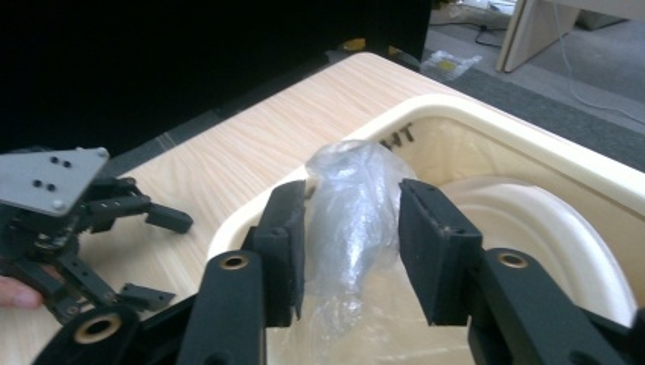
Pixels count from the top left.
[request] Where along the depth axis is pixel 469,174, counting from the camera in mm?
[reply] approximately 199 millimeters
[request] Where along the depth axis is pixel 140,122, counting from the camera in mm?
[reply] approximately 1129 millimeters
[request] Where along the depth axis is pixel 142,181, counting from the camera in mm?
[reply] approximately 383 millimeters
